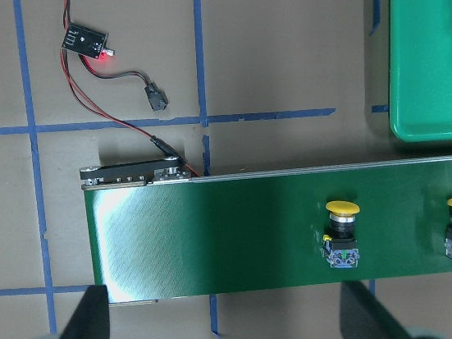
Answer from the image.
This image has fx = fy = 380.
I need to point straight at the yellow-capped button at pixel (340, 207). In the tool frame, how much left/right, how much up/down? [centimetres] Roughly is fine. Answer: Right by 17 centimetres; down by 4 centimetres.
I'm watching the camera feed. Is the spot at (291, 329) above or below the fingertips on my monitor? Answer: Below.
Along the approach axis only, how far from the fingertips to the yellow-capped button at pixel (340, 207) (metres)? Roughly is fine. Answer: 0.31 metres.
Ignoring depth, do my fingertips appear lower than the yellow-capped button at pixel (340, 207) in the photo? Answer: Yes.
